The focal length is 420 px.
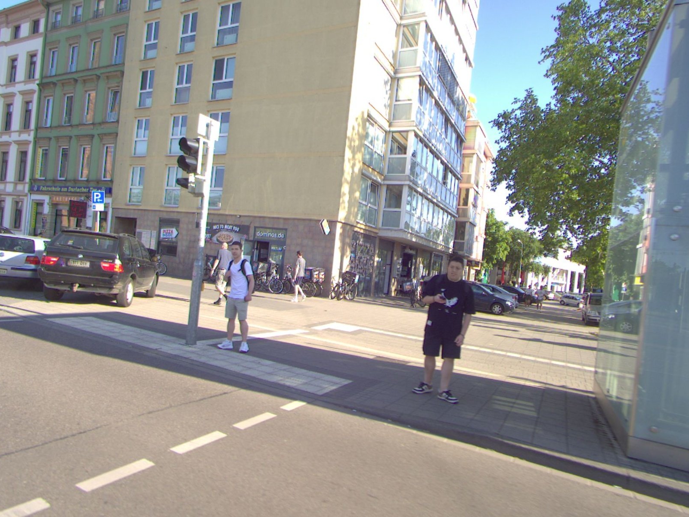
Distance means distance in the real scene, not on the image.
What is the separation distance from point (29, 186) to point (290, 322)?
93.0ft

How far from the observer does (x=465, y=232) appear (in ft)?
120

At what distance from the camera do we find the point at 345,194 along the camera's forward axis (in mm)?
18770

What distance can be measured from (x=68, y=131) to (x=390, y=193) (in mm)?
21812

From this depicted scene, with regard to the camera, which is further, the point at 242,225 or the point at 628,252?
the point at 242,225

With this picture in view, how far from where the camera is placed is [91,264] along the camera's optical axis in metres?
9.73

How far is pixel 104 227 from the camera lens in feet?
86.4

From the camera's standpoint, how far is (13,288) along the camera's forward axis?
469 inches

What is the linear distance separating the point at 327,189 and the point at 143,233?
12018 millimetres

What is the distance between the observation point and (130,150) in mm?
24937

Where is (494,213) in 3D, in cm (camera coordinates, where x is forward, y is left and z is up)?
(5721, -2018, 575)

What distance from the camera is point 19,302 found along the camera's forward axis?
9443 mm

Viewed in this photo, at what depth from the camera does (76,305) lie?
32.7 ft

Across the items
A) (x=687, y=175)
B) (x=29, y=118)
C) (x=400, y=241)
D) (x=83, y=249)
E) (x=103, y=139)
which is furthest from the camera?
(x=29, y=118)

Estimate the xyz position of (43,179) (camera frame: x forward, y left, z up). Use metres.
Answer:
(29.96, 21.10, 5.36)

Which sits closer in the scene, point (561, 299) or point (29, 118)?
point (29, 118)

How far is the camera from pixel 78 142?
27.5 metres

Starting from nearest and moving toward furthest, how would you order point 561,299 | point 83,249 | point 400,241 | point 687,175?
point 687,175 < point 83,249 < point 400,241 < point 561,299

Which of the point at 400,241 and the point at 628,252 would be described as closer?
the point at 628,252

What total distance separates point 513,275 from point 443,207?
52945 mm

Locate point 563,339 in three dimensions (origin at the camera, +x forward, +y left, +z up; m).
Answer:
(12.68, -6.57, -2.33)

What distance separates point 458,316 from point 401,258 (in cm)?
2137

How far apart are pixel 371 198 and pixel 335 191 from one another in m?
4.20
